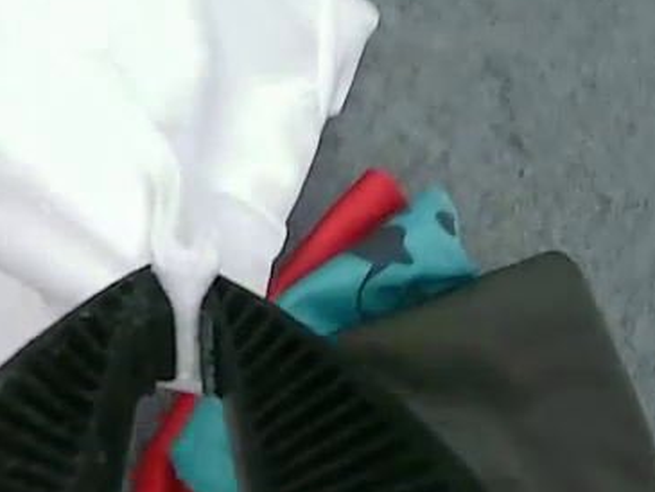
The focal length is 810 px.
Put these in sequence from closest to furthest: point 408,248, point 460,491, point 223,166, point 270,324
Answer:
point 460,491 < point 270,324 < point 223,166 < point 408,248

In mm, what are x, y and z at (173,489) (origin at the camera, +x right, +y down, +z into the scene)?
(-44, 70, 238)

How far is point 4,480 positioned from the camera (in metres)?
0.086

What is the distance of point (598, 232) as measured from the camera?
376 mm

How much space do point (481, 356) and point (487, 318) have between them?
0.042 feet

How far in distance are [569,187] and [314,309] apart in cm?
15.8

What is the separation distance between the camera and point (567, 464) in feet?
0.966

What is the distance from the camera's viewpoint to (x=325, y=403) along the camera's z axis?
0.102m

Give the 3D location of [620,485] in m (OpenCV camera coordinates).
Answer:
(0.100, 0.082, 0.302)

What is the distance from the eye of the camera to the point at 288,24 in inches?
10.23

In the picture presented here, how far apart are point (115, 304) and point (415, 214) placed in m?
0.177

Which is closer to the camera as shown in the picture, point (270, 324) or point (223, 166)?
point (270, 324)

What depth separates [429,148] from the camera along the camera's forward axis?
0.320m

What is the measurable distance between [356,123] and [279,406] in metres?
0.210

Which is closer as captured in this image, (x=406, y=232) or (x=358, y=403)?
(x=358, y=403)

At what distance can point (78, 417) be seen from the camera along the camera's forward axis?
9.7cm

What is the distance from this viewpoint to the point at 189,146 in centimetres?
22.6

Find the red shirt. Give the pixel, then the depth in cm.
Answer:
(345, 216), 28.4 cm
